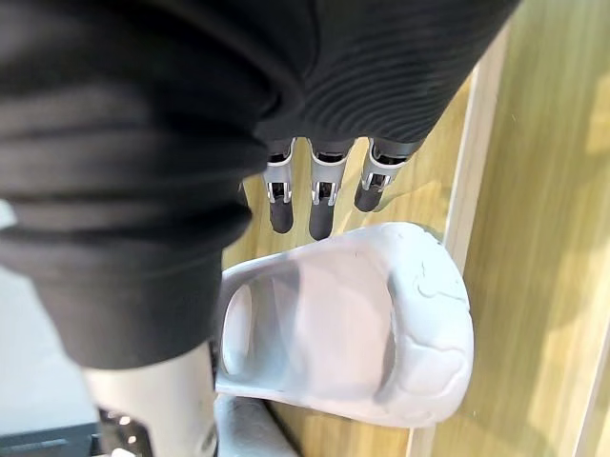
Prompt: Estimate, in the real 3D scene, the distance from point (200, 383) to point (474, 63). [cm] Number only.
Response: 9.0

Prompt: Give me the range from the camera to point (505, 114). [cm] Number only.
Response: 15.1

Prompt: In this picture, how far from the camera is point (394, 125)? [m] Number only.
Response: 0.076

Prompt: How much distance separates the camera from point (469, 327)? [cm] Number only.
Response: 11.4

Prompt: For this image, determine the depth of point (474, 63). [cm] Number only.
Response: 6.0

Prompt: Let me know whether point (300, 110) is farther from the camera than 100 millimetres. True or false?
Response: false

